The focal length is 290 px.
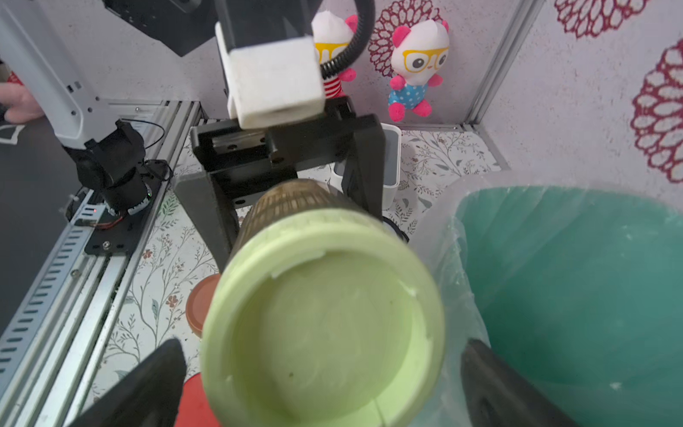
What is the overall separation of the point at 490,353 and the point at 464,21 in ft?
2.38

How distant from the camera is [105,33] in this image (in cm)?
56.8

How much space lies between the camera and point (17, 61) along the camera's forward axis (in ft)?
0.92

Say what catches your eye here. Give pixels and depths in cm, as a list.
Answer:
- lid [326, 343]: 8.7 cm

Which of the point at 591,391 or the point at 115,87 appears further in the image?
the point at 115,87

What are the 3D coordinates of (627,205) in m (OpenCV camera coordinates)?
(0.233, -0.007, 0.252)

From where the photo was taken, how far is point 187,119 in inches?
25.91

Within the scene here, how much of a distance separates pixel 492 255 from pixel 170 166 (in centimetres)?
57.6

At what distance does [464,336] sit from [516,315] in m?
0.22

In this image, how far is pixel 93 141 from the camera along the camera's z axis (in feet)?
1.17

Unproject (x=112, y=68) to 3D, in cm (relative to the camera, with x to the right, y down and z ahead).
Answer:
(-53.5, -31.6, 62.0)

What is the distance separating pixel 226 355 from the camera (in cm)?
7.6

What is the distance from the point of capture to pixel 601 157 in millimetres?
510

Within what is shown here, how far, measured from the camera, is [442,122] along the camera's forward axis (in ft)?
2.71

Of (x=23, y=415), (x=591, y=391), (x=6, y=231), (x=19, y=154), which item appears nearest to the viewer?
(x=591, y=391)

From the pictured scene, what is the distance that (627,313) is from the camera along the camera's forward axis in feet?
0.90

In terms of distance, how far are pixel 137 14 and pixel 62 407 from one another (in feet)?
1.34
